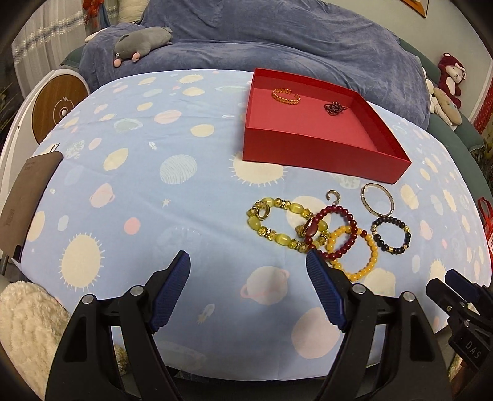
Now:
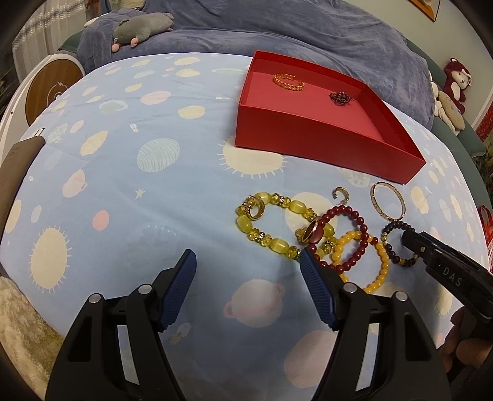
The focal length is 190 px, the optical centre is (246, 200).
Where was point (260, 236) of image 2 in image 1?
[267, 232]
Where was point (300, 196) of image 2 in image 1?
[298, 199]
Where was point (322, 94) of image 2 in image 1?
[317, 106]
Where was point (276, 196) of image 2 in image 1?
[279, 200]
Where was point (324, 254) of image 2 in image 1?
[320, 245]
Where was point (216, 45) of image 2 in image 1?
[216, 58]
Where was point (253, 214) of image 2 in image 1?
[261, 215]
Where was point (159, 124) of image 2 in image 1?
[175, 142]
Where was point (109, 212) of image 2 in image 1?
[139, 218]
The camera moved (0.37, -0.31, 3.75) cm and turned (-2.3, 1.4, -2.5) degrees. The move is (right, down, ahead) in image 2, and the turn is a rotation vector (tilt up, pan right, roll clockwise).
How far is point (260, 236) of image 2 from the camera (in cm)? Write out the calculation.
In image 1: (267, 232)
Lens distortion: small
Corrected for the turn = (267, 232) rotated by (2.3, -1.4, 2.5) degrees = (261, 225)
Shift in y = 225 - 236 = -11 px
Pixels from centre = 225 - 200 = 25 px
Depth = (focal length * move down - pixels from centre * move ahead) / shift = (190 * (-0.31) - 25 * 3.75) / (-11) = (-58.9 - 93.75) / (-11) = -152.65 / (-11) = 13.9 cm
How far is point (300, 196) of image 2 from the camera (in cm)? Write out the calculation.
In image 1: (298, 199)
Lens distortion: small
Corrected for the turn = (298, 199) rotated by (2.3, -1.4, 2.5) degrees = (293, 194)
Shift in x = 293 - 300 = -7 px, too small to triangulate
Depth ~ 16.6 cm
